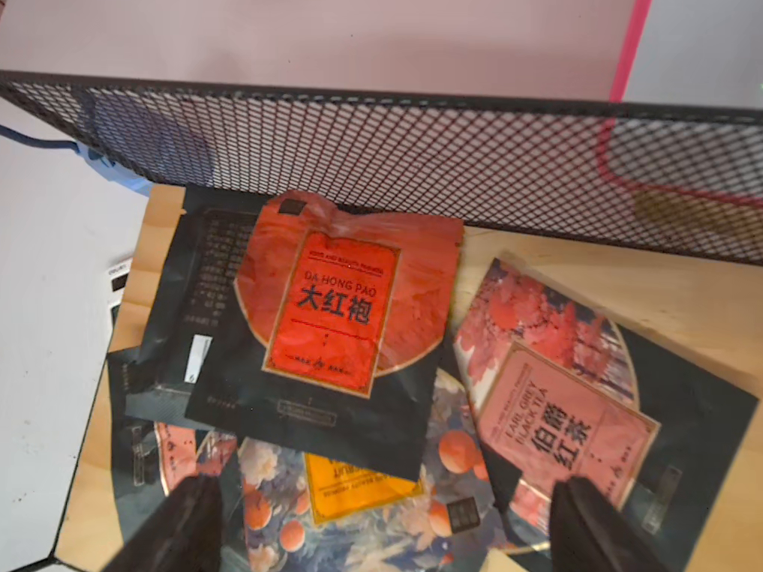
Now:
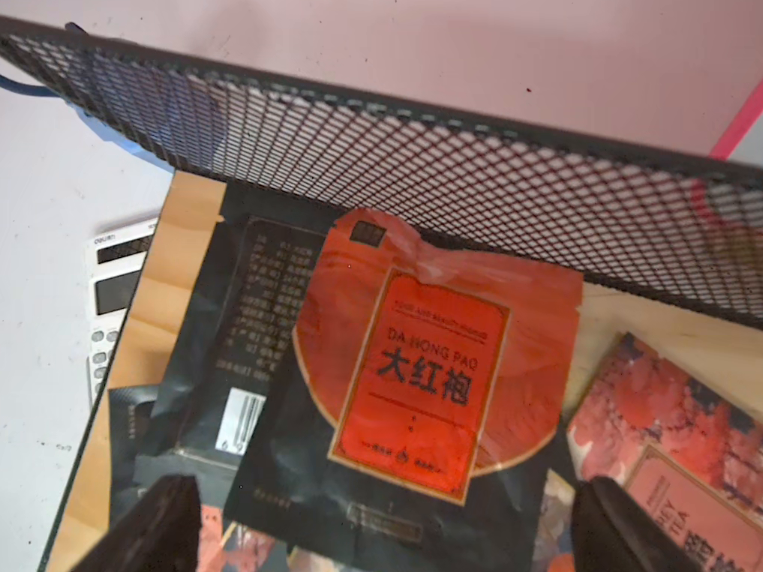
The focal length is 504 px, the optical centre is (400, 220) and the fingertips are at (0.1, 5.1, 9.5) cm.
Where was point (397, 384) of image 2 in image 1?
[312, 311]
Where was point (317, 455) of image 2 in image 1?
[254, 369]
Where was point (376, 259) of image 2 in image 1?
[297, 223]
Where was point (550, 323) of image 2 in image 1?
[434, 258]
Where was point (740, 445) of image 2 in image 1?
[585, 333]
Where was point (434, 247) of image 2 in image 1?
[347, 213]
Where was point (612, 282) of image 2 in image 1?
[486, 224]
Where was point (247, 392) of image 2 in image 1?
[206, 336]
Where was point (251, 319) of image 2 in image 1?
[208, 282]
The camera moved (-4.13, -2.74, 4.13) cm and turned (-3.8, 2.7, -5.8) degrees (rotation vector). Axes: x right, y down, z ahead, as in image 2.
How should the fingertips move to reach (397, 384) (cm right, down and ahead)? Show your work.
In image 1: (312, 311)
Lens distortion: small
Without the rotation = (312, 311) rotated by (3.8, -2.7, 5.8) degrees = (281, 267)
Parallax in y = 267 − 384 = -117 px
Pixels from centre = 267 − 220 = 47 px
Depth = (focal length × move down − pixels from centre × move ahead) ÷ parallax = (504 × (-2.74) − 47 × 4.13) ÷ (-117) = (-1380.96 − 194.11) ÷ (-117) = -1575.07 ÷ (-117) = 13.5 cm
Right of the camera ≈ -0.1 cm
Down from the camera ≈ 4.1 cm
Offset = (right, down, depth) − fingertips = (-0.1, 4.1, 13.5) − (0.1, 5.1, 9.5) = (-0.2, -1.0, 4.0) cm
Is that point where the fingertips would close? no
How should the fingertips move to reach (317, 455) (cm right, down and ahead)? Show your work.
In image 1: (254, 369)
Lens distortion: small
Without the rotation = (254, 369) rotated by (3.8, -2.7, 5.8) degrees = (218, 319)
Parallax in y = 319 − 455 = -136 px
Pixels from centre = 319 − 220 = 99 px
Depth = (focal length × move down − pixels from centre × move ahead) ÷ parallax = (504 × (-2.74) − 99 × 4.13) ÷ (-136) = (-1380.96 − 408.87) ÷ (-136) = -1789.83 ÷ (-136) = 13.2 cm
Right of the camera ≈ -2.2 cm
Down from the camera ≈ 5.7 cm
Offset = (right, down, depth) − fingertips = (-2.2, 5.7, 13.2) − (0.1, 5.1, 9.5) = (-2.3, 0.6, 3.7) cm
Is that point where the fingertips would close? no
